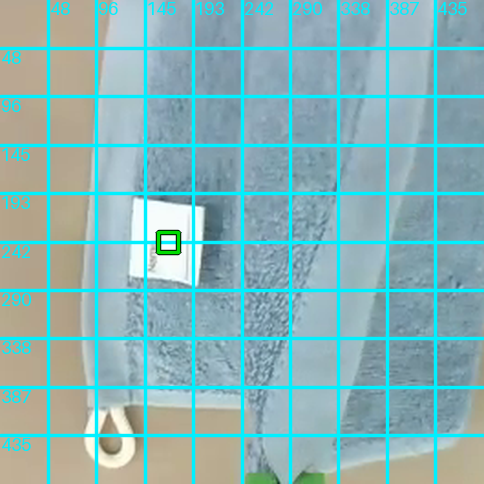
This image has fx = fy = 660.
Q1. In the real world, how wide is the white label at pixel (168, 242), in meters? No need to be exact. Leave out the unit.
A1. 0.03

